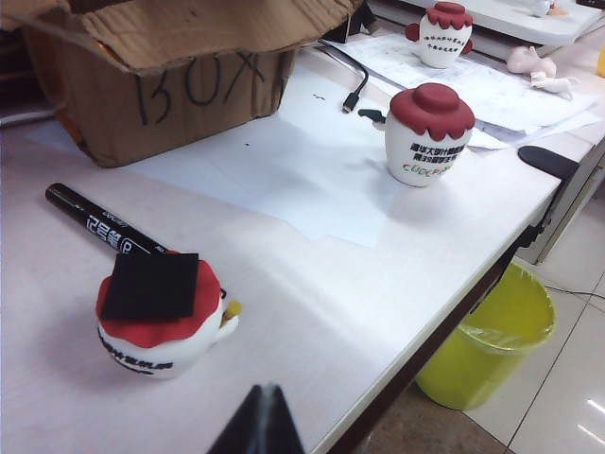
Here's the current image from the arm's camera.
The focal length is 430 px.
In this image, which is closer: pixel x=398, y=284 or pixel x=40, y=355?
Options: pixel x=398, y=284 | pixel x=40, y=355
pixel x=40, y=355
In this image, which is closer: pixel x=256, y=420 or pixel x=139, y=405?
Options: pixel x=139, y=405 | pixel x=256, y=420
pixel x=256, y=420
In this image, which is closer: pixel x=208, y=122 or pixel x=300, y=104?
Options: pixel x=208, y=122 | pixel x=300, y=104
pixel x=208, y=122
Let me know whether pixel x=524, y=97 is farther from the camera than 40 in.
Options: Yes | No
No
